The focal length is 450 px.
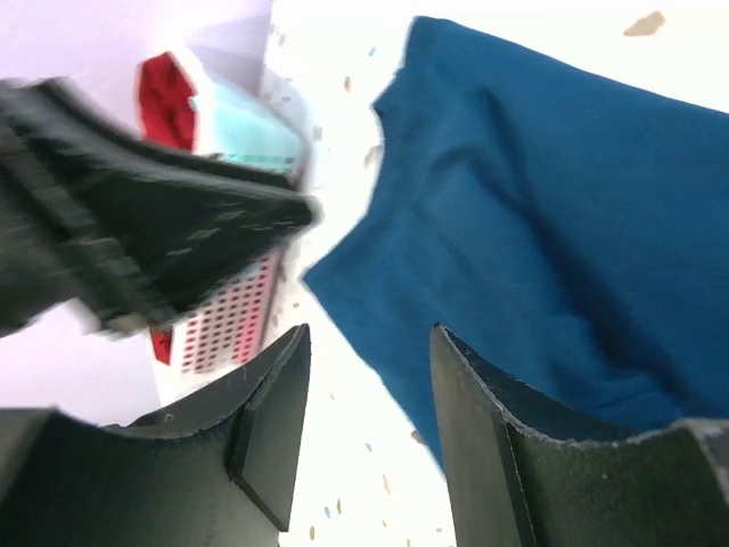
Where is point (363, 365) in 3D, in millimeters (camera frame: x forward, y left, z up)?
(337, 7, -64)

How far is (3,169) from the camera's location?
0.481 feet

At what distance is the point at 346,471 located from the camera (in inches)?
14.22

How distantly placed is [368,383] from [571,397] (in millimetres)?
175

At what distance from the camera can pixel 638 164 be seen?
162 millimetres

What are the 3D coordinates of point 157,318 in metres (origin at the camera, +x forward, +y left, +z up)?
(0.184, 0.089, -0.016)

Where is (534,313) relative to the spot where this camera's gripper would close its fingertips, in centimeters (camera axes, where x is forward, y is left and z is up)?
(4.7, -7.2, 0.3)

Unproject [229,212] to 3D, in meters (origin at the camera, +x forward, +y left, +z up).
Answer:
(0.192, 0.062, 0.029)

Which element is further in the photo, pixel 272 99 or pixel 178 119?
pixel 272 99

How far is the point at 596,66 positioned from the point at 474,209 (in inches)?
3.01

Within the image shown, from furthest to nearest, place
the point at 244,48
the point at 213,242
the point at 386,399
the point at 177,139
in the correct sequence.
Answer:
the point at 244,48, the point at 177,139, the point at 386,399, the point at 213,242

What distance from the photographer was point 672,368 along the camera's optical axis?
0.510 feet

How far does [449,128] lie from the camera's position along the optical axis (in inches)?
9.03

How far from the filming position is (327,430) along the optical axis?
15.34 inches

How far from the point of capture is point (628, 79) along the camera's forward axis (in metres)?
0.17

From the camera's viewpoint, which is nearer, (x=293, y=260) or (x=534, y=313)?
(x=534, y=313)

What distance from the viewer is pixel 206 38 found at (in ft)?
1.67

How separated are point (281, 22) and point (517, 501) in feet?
1.68

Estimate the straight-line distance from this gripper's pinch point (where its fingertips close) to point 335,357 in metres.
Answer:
0.23

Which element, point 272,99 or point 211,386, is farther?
point 272,99

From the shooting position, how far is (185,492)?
56 mm

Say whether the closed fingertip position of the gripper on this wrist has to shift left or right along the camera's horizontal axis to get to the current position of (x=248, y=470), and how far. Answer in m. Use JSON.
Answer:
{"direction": "left", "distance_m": 0.020}

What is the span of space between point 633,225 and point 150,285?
0.19m

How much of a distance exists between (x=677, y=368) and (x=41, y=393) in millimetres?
813

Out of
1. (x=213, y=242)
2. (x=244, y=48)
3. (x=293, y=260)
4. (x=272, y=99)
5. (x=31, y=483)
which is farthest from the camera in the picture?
(x=244, y=48)

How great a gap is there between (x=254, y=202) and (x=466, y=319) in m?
0.12

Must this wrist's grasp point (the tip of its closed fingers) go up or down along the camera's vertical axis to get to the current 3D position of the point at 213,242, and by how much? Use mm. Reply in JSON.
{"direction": "up", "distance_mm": 34}
